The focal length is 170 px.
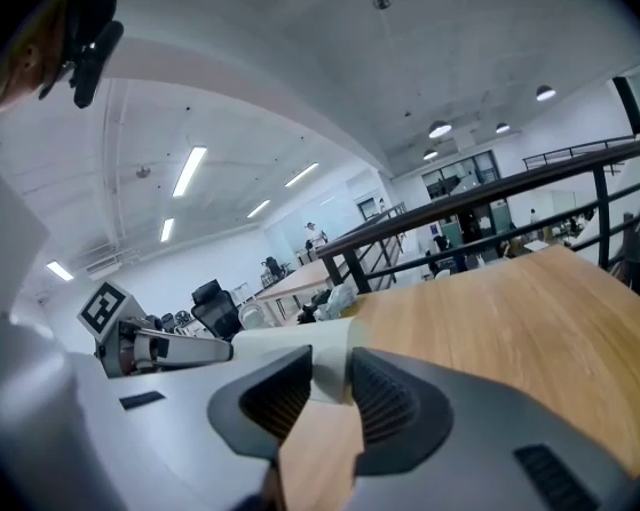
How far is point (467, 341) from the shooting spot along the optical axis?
0.268 metres

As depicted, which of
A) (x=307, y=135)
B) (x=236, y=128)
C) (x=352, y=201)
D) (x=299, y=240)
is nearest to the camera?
(x=236, y=128)

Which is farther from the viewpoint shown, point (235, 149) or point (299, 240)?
point (299, 240)

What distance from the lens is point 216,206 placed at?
5304 mm

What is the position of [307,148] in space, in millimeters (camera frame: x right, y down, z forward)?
(-399, -3092, 4507)

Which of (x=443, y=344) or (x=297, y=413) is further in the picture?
(x=443, y=344)

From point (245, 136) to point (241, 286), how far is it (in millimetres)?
4225

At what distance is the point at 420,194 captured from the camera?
5273 mm

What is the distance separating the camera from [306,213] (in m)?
5.471

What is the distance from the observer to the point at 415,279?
81.77 inches

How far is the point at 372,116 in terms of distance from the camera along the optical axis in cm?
332.2

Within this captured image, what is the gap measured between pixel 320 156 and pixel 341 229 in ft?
7.852

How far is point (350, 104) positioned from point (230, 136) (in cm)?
246.9

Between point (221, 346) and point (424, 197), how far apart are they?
6.661m

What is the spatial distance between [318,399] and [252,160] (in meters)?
5.053

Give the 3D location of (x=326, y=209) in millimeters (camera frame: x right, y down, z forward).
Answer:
(203, -1418, 5214)

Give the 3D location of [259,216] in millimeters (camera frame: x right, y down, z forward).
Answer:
(-2259, -1445, 6188)

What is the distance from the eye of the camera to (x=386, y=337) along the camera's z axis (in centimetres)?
42.1

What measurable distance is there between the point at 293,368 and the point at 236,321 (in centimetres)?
215.2

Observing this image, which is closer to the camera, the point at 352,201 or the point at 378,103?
the point at 378,103

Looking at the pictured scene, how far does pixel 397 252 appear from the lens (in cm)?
273.0

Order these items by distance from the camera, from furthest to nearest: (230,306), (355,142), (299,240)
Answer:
(299,240) → (355,142) → (230,306)

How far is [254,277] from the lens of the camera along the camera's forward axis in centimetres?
598.9
